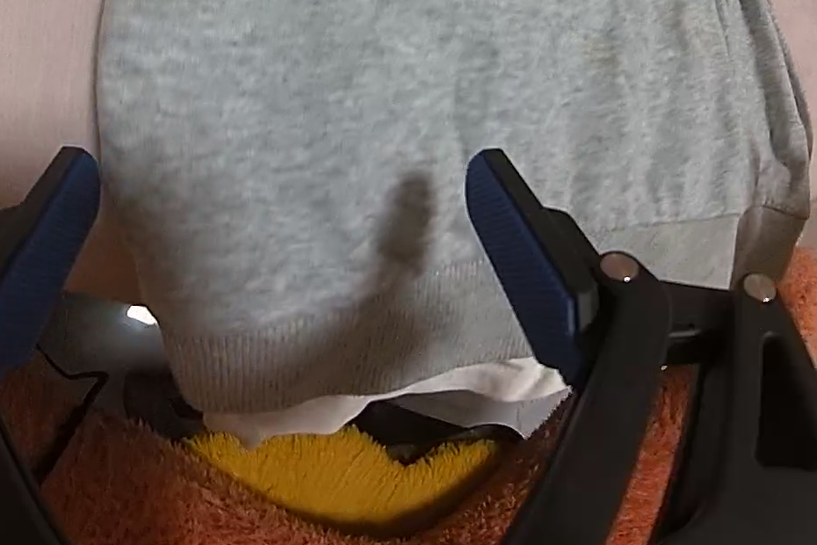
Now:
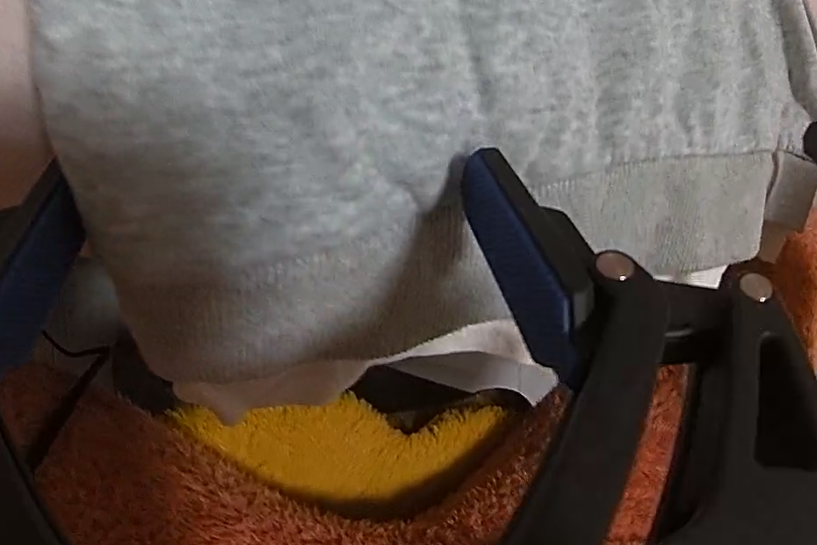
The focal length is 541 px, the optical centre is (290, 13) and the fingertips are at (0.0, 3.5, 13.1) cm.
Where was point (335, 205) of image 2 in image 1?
[346, 275]
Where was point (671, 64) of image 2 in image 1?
[645, 142]
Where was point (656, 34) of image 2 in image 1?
[630, 119]
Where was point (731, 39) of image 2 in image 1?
[705, 115]
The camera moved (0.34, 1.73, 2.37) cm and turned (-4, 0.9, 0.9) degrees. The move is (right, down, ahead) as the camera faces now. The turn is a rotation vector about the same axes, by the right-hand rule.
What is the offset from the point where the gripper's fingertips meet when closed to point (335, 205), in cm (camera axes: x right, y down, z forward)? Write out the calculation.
Match in image 1: (346, 275)
Lens distortion: too large to triangulate
Depth by eye ≈ 10.0 cm
Right of the camera ≈ 0.9 cm
Down from the camera ≈ 3.7 cm
From the fingertips = (right, down, depth) - fingertips = (0.9, 3.7, 10.0) - (0.0, 3.5, 13.1) = (0.9, 0.2, -3.1) cm
Between the fingers? maybe
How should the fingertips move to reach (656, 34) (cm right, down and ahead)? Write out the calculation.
Match in image 1: (630, 119)
Lens distortion: large, but it mostly cancels out here
With the camera's turn undone = (630, 119) rotated by (4, -0.9, -0.9) degrees = (616, 74)
Parallax in x = 616 - 656 = -40 px
Pixels from centre = 616 - 290 = 326 px
Depth = (focal length × move right - pixels from centre × move ahead) / parallax = (541 × 0.34 - 326 × 2.37) / (-40) = (183.94 - 772.62) / (-40) = -588.68 / (-40) = 14.7 cm
Right of the camera ≈ 12.0 cm
Down from the camera ≈ 0.7 cm
From the fingertips = (right, down, depth) - fingertips = (12.0, 0.7, 14.7) - (0.0, 3.5, 13.1) = (12.0, -2.8, 1.6) cm
Between the fingers? no
